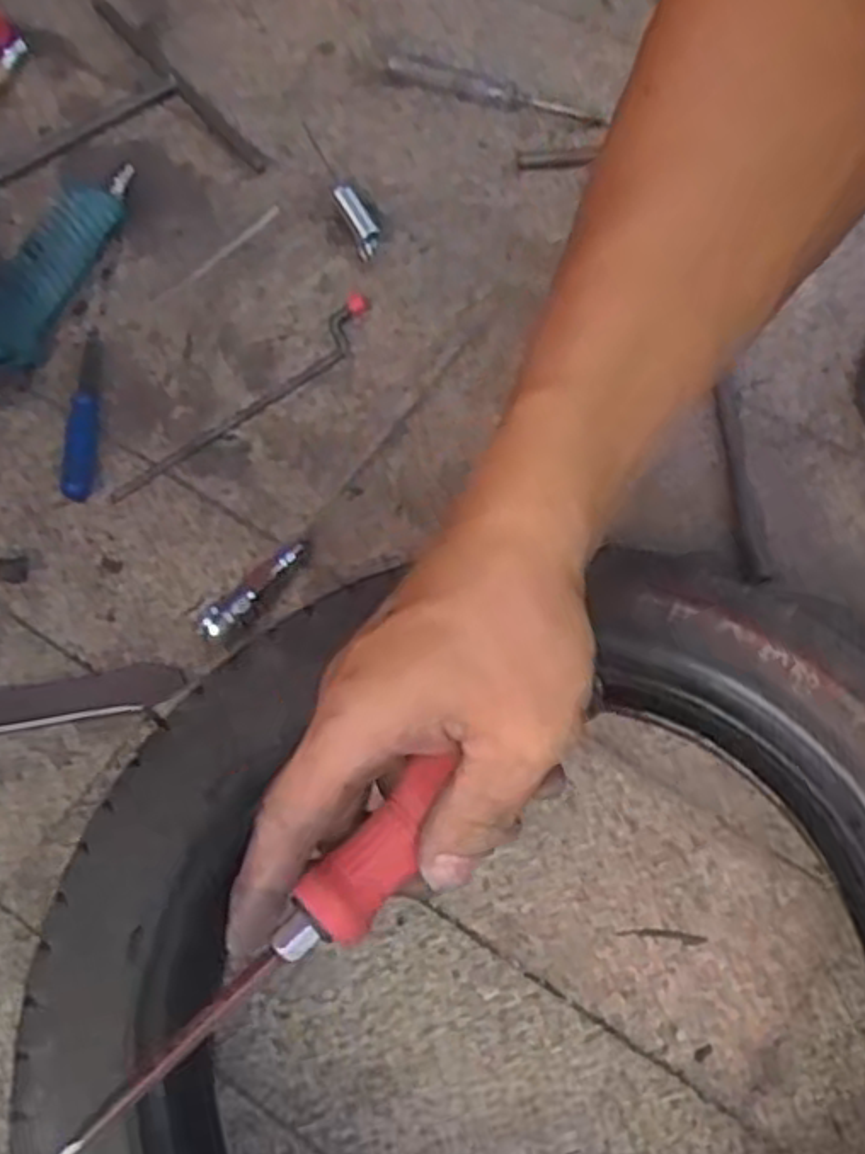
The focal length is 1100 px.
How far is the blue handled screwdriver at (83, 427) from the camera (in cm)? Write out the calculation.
Opposite edges: (93, 332), (76, 502)
Physical span across the line of sight ≈ 8.8 cm
Apparent span = sqrt((93 - 76)^2 + (502 - 332)^2) = 171 px
Depth = focal length * physical span / apparent span = 1100 * 8.8 / 171 = 56.6 cm
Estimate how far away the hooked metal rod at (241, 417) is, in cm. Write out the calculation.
Opposite edges: (118, 502), (367, 298)
Physical span across the line of sight ≈ 17.0 cm
Apparent span = sqrt((367 - 118)^2 + (502 - 298)^2) = 322 px
Depth = focal length * physical span / apparent span = 1100 * 17.0 / 322 = 58.1 cm
